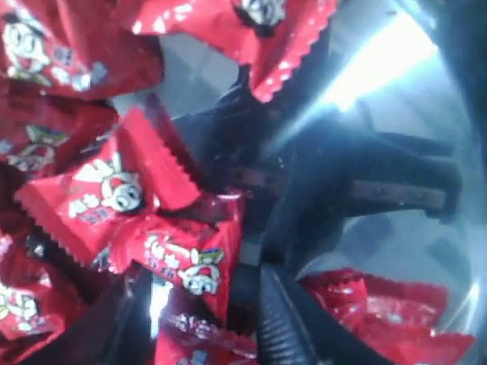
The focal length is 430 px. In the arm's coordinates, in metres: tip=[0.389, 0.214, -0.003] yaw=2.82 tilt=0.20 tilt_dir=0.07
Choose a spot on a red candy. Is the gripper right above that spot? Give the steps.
Red candy: pixel (265, 29)
Spot straight below the gripper: (206, 293)
Gap right in the picture: about 0.011 m
Gap up in the picture: about 0.071 m
Picture right, in the arm's axes = (cos(yaw), sin(yaw)) = (cos(2.82), sin(2.82)) = (-0.949, 0.316)
Picture up, in the arm's axes = (-sin(yaw), cos(yaw)) = (-0.316, -0.949)
Move = gap right * picture right + gap up * picture up = 0.011 * (-0.949, 0.316) + 0.071 * (-0.316, -0.949) = (-0.033, -0.064) m
Target = tip + move = (0.389, 0.214) + (-0.033, -0.064) = (0.356, 0.150) m
Length of the move = sqrt((-0.033)^2 + (-0.064)^2) = 0.072 m
Lined up (within 0.02 m)? 0.072 >= 0.02, so no
